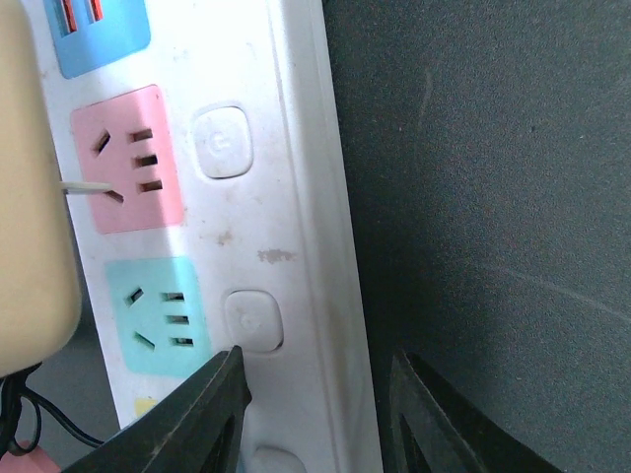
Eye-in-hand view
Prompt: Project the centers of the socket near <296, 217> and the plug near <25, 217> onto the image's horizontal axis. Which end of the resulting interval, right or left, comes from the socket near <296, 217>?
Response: right

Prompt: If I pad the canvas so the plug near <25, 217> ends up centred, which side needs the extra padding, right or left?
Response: left

